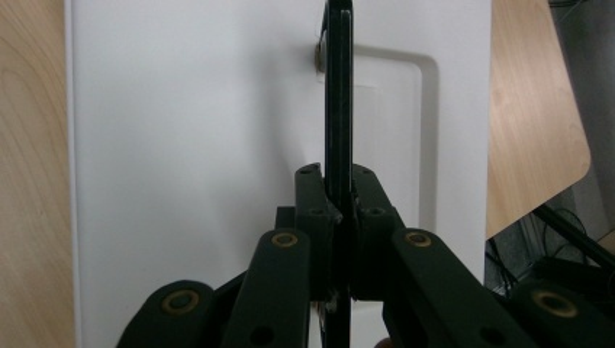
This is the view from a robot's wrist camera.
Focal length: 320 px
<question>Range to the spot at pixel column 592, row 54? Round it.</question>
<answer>~138 centimeters.</answer>
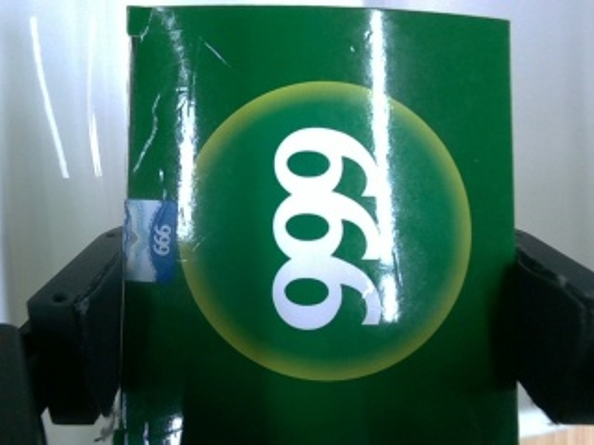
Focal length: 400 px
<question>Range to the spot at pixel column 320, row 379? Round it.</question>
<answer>~8 centimeters.</answer>
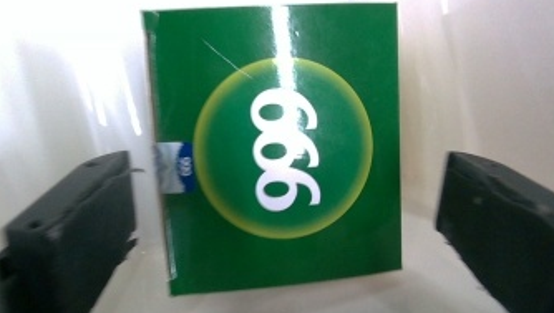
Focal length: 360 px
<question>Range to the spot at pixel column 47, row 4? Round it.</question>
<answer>~16 centimeters.</answer>
